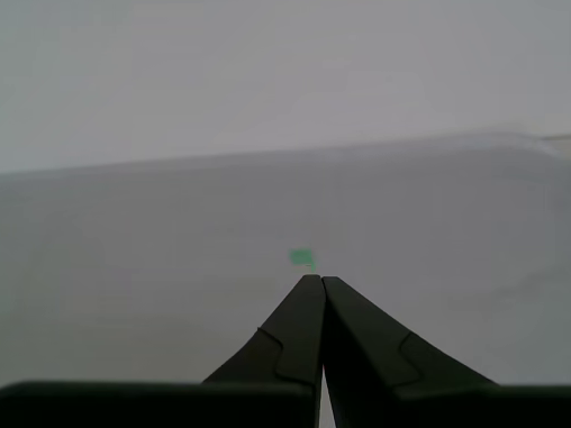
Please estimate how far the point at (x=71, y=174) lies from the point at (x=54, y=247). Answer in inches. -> 5.3 in or so.
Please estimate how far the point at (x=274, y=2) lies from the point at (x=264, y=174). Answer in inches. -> 7.9 in or so.
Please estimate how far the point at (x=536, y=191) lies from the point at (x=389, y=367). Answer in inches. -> 20.5 in or so.
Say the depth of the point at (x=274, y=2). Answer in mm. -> The depth is 460 mm.
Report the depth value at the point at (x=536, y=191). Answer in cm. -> Roughly 50.1 cm from the viewpoint.
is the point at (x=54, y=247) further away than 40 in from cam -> no
